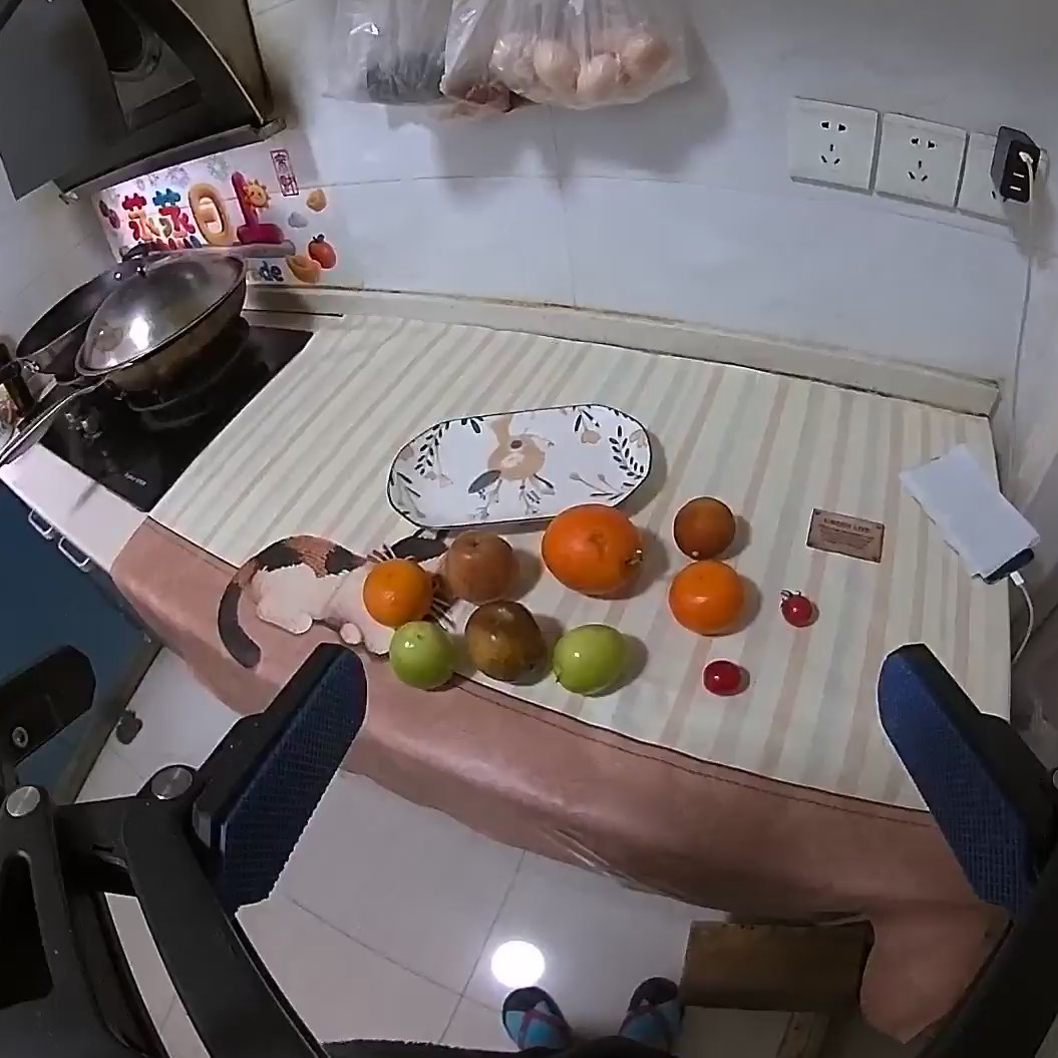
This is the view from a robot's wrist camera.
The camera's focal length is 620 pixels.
Which side edge of the image does the small red fruit seen at (795,607) manage to be nearer to than the bigger orange seen at (589,544), left or right?
A. left
B. right
B.

Suppose the image is mirrored across its vertical midline. Is the brown tag seen at (845,535) then right or left of centre?
A. right
B. left
B.

The brown tag seen at (845,535) lands on which side, right or left, if the image is flipped side-to-side?
A. left
B. right
A.

